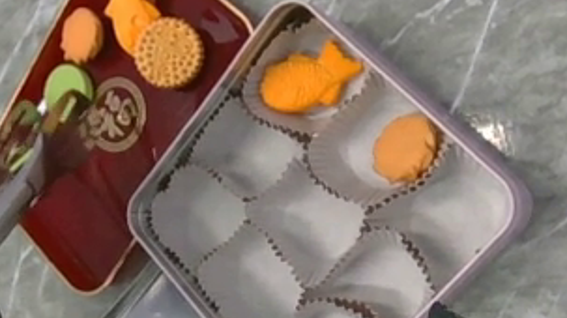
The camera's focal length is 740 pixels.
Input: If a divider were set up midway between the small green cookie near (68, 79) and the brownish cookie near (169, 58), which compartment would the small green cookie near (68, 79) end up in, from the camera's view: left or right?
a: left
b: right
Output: a: left
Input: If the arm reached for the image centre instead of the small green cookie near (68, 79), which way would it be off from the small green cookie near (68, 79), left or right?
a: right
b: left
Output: a: right
